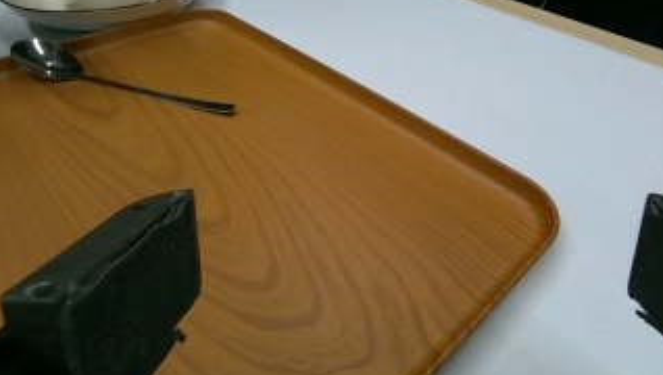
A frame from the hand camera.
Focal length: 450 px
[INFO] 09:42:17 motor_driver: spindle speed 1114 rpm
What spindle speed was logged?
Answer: The logged spindle speed was 1114 rpm.
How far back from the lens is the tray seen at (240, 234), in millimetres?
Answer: 241
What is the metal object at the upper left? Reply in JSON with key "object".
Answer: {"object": "spoon"}
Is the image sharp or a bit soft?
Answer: A bit soft
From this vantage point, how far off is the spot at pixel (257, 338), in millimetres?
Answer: 199
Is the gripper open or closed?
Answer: Open
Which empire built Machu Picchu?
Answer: Machu Picchu was built by the Inca Empire.
